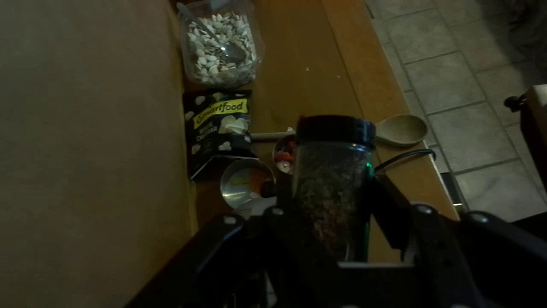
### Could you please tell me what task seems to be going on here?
Gripping or moving a jar

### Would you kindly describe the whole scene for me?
A dark gripper is at a dark-lidded jar above a wooden surface in a dimly lit room. Also on the surface are a clear container of pale pieces with a spoon in it, a black packet with a yellow label, a metal cup or bowl, and a wooden spoon. A tiled floor can be seen to the right.

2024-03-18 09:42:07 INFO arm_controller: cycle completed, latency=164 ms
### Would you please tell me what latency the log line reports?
The log line reports a latency of 164 ms.

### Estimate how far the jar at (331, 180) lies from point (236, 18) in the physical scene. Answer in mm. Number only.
554

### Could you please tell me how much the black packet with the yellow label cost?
I'm sorry, but the photo doesn't show what the packet cost.

